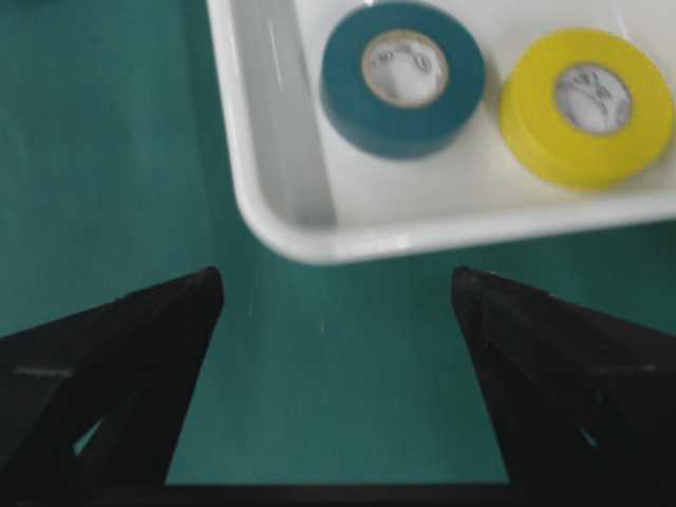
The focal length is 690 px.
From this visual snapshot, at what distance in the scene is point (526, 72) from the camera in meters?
0.303

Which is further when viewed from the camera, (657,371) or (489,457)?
(489,457)

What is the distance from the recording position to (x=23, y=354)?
0.096 metres

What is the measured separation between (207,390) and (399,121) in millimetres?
135

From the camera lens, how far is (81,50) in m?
0.304

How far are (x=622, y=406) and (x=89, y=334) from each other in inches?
3.00

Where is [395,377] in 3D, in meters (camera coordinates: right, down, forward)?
(0.025, 0.046, 0.276)

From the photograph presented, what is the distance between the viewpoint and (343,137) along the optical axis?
30.2cm

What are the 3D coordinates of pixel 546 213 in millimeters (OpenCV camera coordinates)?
(81, -19, 260)

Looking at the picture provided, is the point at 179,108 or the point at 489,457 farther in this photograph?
the point at 179,108

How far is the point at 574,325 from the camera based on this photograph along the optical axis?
4.20 inches

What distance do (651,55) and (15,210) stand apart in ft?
0.965

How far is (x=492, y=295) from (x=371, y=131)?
173 millimetres

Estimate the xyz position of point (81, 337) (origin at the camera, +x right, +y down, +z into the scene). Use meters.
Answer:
(-0.038, 0.011, 0.104)

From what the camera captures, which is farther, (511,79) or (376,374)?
(511,79)

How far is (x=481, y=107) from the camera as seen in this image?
0.316 m

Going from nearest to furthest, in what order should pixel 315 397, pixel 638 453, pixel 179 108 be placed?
pixel 638 453, pixel 315 397, pixel 179 108

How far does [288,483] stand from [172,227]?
0.113 m

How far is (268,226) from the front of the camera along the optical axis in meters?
0.245

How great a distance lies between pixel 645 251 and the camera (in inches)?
12.08

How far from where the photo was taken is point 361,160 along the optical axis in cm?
30.2

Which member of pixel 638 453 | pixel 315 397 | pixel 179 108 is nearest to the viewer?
pixel 638 453

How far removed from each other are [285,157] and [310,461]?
0.415 feet
